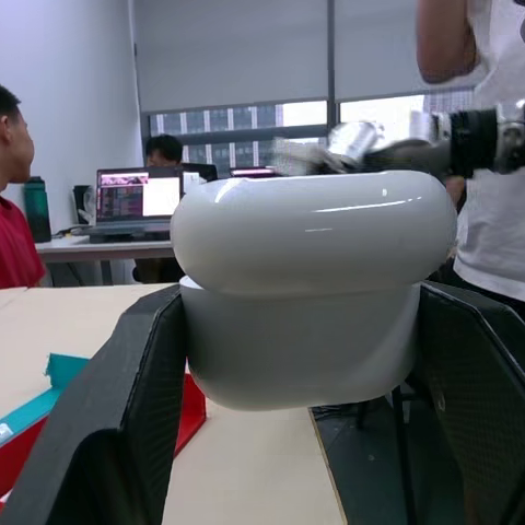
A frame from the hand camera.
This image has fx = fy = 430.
- What's the actual width across the case at pixel x=314, y=234?
- ~5.0 cm
- Depth estimate for the case at pixel x=314, y=234, please.
- ~7.6 cm
